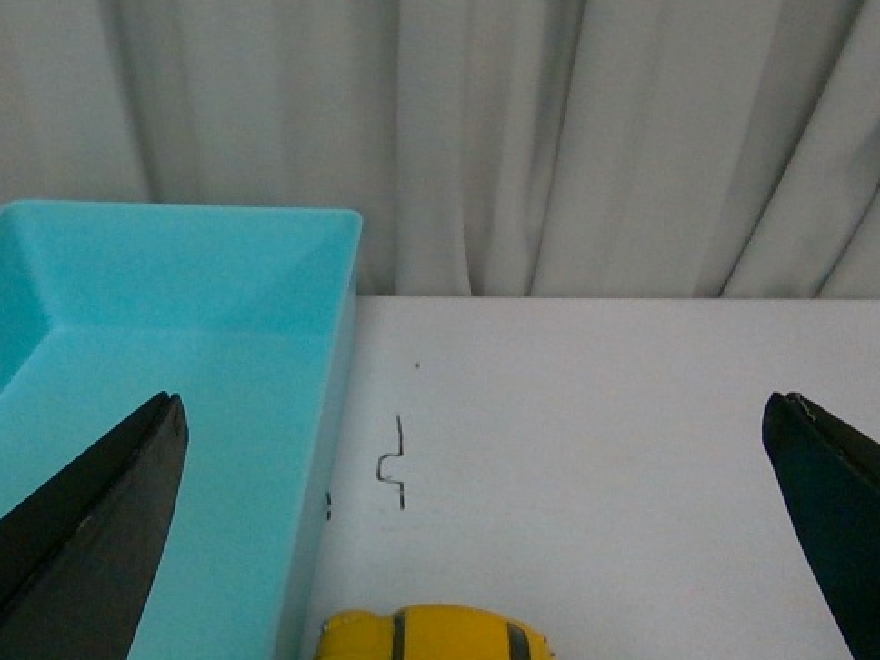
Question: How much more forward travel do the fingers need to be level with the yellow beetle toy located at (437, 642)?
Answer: For the fingertips to be even with the yellow beetle toy located at (437, 642), the arm must advance 10.3 centimetres.

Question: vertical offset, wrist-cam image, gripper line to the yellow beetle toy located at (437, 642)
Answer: In gripper coordinates, the vertical delta from the gripper's pointing axis to the yellow beetle toy located at (437, 642) is 22.7 centimetres down.

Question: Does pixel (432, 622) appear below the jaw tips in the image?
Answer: Yes.

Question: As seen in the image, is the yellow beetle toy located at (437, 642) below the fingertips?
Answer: Yes.

